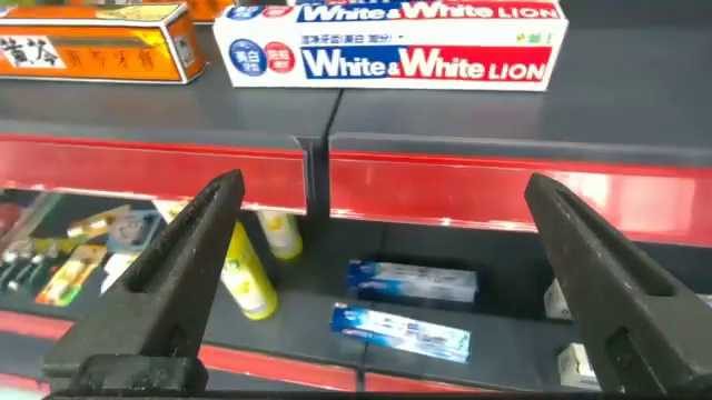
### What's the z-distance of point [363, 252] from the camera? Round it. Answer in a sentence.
The z-distance from the camera to point [363, 252] is 26in.

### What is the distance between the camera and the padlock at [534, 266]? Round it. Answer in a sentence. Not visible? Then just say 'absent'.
absent

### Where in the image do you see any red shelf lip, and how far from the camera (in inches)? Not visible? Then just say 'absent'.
[445, 182], 7in

